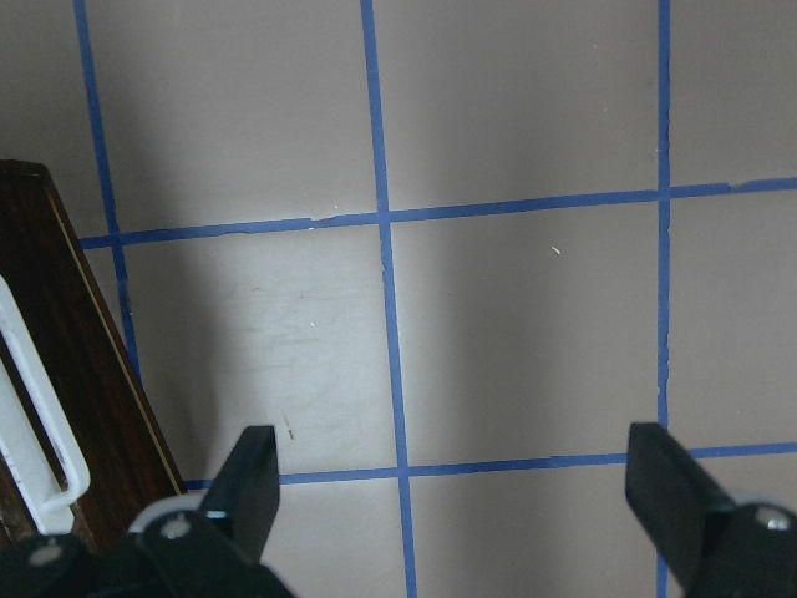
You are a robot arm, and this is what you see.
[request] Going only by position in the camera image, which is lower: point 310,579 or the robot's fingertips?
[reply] point 310,579
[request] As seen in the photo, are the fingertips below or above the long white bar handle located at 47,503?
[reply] above
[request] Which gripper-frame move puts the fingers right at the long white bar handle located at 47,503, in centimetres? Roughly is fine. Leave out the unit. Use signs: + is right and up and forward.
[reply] (-25, -14, +18)
